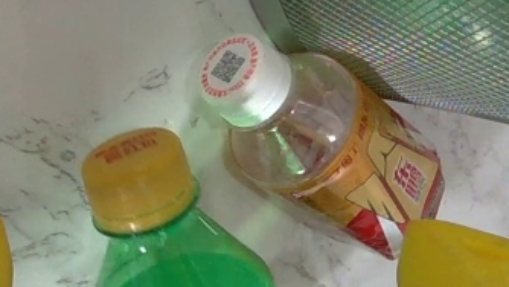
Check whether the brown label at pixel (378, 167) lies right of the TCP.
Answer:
Yes.
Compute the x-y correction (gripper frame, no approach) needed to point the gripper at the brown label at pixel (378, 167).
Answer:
66 millimetres right / 76 millimetres down.
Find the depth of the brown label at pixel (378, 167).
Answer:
229 millimetres.
